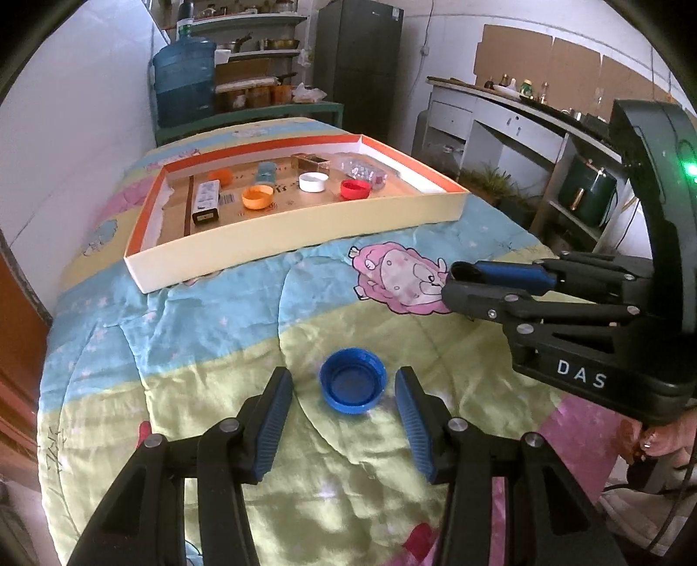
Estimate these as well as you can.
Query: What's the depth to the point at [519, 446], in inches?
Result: around 2.5 in
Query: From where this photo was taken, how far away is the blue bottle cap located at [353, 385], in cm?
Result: around 12.2 cm
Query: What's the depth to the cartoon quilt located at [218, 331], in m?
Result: around 0.139 m
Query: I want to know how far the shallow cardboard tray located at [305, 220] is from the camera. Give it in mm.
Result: around 176 mm
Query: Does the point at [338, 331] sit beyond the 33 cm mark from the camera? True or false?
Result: false
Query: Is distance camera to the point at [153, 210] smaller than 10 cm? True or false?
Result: false
